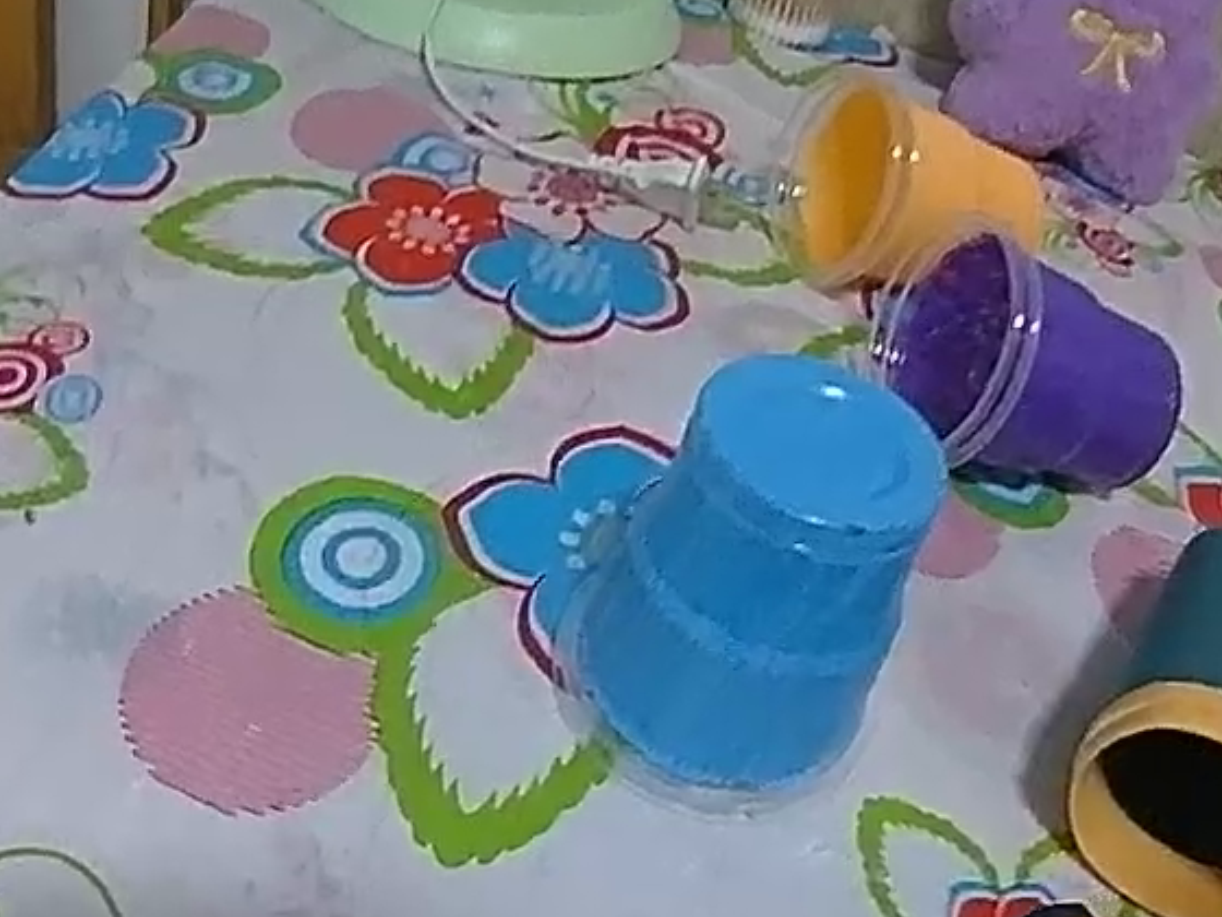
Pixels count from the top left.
What's the real length of the blue cup at (x=751, y=575), longest dimension?
Answer:
approximately 9.7 centimeters
Looking at this photo, is the purple cup at (x=1035, y=367) or the orange cup at (x=911, y=184) farther from where the picture was taken?
Answer:
the orange cup
How wide does the blue cup at (x=751, y=575) measure?
Answer:
approximately 6.4 centimeters
What's the spatial distance between the purple cup at (x=1035, y=367) and the blue cup at (x=751, y=575)?
Answer:
approximately 14.1 centimeters
